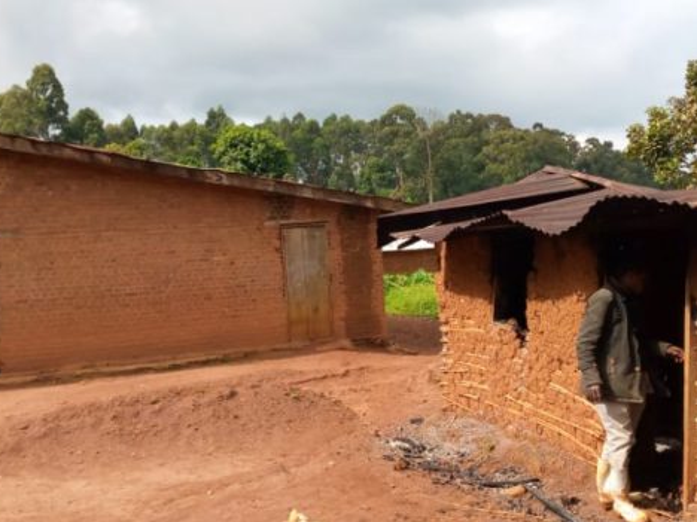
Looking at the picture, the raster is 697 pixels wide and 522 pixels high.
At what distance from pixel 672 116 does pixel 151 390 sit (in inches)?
620

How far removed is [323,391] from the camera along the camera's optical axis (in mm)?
10141

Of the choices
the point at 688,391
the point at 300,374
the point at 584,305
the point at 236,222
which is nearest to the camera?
the point at 688,391

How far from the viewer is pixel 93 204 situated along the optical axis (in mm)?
12180

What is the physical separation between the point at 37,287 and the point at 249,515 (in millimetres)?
7581

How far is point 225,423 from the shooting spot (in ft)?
27.5

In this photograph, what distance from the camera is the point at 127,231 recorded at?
40.8 feet

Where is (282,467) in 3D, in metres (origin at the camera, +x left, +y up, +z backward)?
(0.61, -1.89, -7.01)

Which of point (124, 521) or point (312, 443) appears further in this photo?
point (312, 443)

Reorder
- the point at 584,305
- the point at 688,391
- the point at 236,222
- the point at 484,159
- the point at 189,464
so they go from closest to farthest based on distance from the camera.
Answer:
the point at 688,391
the point at 584,305
the point at 189,464
the point at 236,222
the point at 484,159

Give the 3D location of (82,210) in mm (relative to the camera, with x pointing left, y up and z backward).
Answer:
(4216, 801, -12122)

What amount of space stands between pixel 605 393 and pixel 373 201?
30.8 feet

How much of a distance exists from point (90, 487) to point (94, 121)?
42329 millimetres

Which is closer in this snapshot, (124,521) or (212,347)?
(124,521)

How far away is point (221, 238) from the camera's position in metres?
13.2

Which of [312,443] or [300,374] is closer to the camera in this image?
[312,443]

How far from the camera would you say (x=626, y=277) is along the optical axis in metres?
5.51

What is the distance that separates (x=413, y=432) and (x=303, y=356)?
577 cm

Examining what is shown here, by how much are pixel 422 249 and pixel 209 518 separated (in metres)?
22.2

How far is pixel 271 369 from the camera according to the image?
1198 cm

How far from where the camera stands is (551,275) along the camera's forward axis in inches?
262

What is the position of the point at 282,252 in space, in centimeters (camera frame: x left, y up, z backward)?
(118, 15, -1371)

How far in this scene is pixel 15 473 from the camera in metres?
7.18
